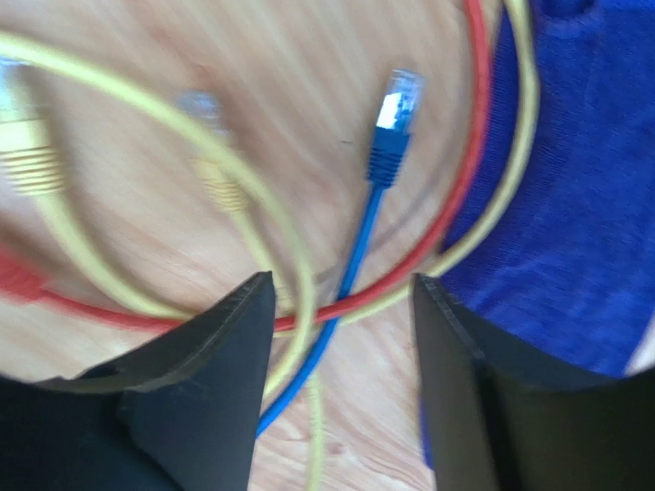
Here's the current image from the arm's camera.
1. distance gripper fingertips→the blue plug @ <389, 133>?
~63mm
